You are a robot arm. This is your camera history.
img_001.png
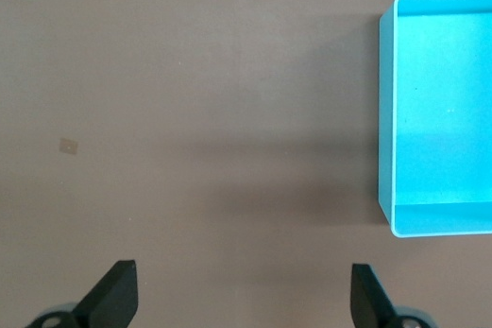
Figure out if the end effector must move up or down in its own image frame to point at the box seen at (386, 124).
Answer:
Up.
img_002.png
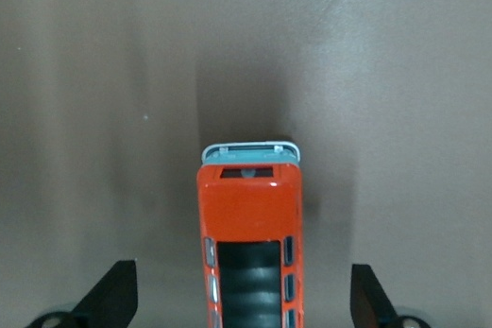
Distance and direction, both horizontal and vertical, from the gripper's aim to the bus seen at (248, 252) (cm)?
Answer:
0.1cm right and 1.1cm up.
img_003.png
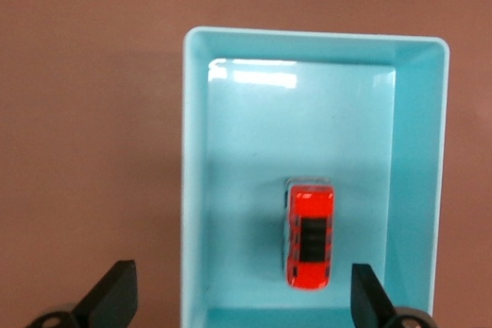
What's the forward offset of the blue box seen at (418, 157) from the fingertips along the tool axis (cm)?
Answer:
21.4cm.
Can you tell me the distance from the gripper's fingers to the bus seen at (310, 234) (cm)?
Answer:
22.5cm.
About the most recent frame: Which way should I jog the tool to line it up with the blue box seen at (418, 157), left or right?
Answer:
Right.
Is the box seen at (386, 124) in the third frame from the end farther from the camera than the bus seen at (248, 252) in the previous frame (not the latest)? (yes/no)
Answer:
Yes.
